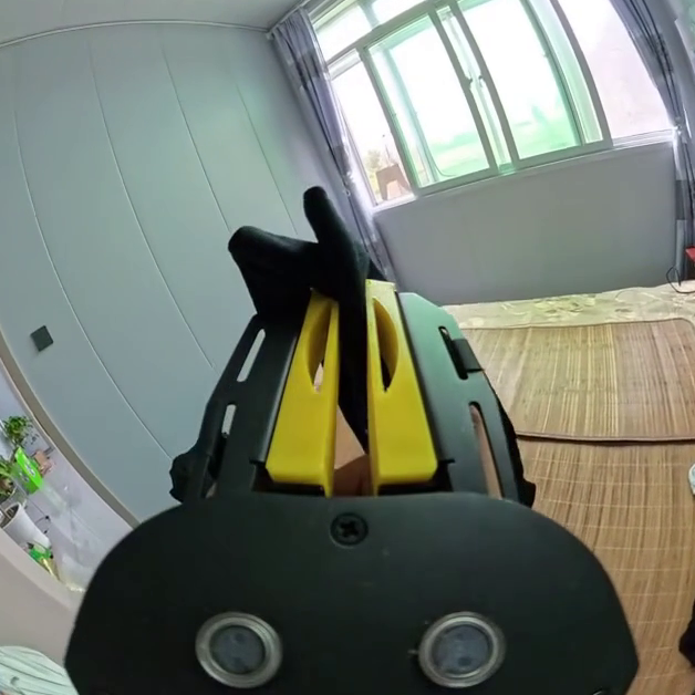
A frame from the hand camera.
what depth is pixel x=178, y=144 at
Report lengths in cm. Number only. 164.7
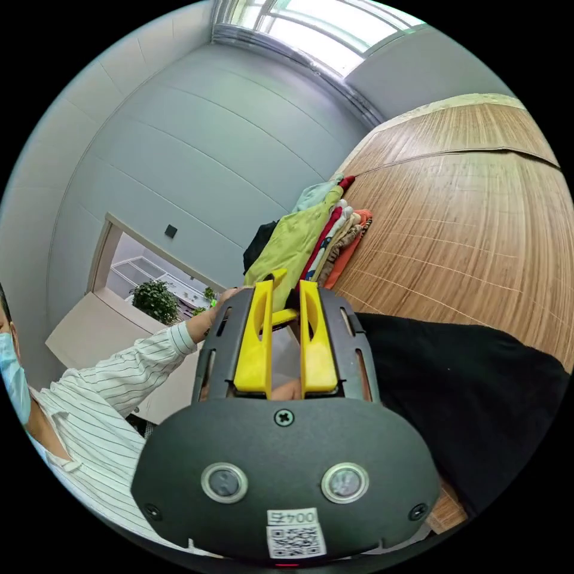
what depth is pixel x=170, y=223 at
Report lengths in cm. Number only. 138.1
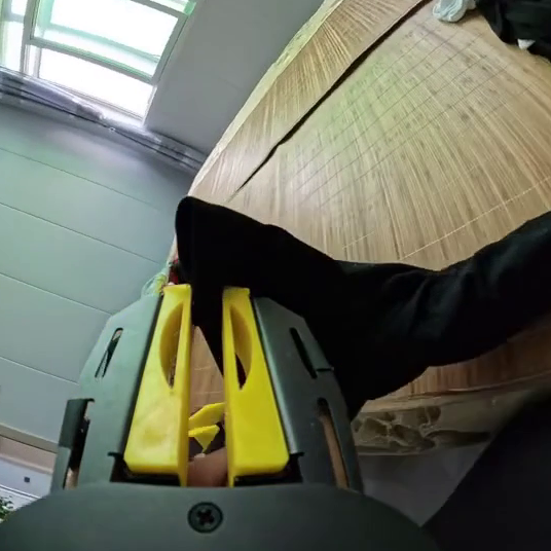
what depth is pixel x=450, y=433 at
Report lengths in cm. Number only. 26.0
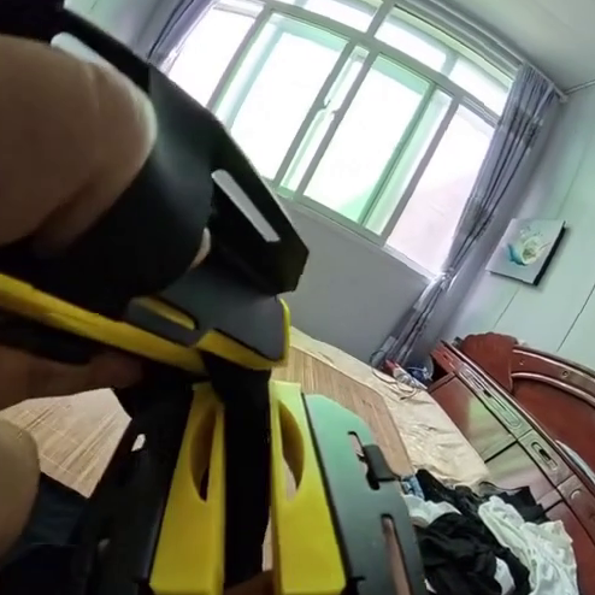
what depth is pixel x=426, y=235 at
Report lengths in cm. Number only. 252.0
